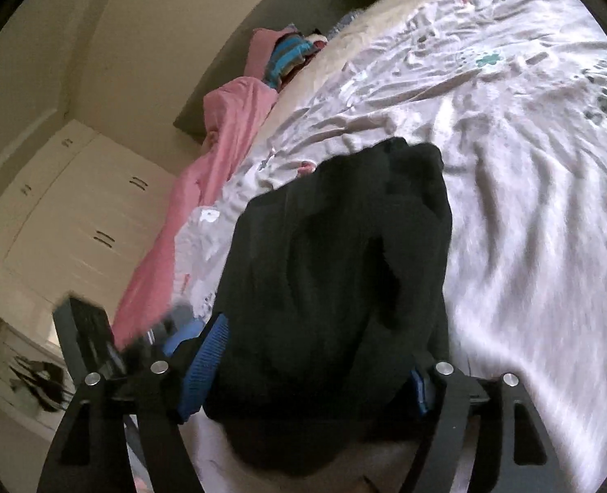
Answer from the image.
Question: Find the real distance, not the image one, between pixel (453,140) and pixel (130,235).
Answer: around 2655 millimetres

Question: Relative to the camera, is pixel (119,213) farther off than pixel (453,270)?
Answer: yes

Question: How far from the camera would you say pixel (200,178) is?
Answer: around 1047 millimetres

